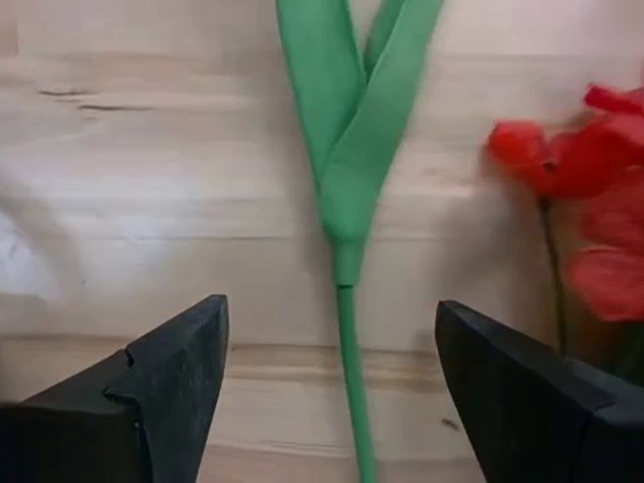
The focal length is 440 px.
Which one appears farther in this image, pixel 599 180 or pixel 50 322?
pixel 50 322

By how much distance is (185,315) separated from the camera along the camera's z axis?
9.0cm

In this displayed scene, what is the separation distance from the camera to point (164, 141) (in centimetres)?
10.9

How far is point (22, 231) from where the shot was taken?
0.113m

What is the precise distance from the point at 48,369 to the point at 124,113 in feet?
0.243

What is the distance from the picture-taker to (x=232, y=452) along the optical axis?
11.7 cm

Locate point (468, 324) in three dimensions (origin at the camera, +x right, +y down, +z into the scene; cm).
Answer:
(3.0, 1.7, 9.1)

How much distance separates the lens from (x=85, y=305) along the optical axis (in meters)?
0.114

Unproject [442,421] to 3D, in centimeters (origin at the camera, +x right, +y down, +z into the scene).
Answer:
(3.1, 4.7, 11.5)

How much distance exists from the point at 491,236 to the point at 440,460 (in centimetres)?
6.1

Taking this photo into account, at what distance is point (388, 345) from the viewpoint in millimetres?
113

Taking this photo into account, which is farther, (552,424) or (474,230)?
(474,230)

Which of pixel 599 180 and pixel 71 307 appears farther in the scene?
pixel 71 307

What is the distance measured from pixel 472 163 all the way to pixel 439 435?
0.233ft

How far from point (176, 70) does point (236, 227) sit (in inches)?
1.66

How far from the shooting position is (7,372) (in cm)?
11.8

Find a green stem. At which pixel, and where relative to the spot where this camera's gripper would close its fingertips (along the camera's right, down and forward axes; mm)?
(349, 352), offset (3, 9, 2)

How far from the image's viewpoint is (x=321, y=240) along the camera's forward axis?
11.1cm
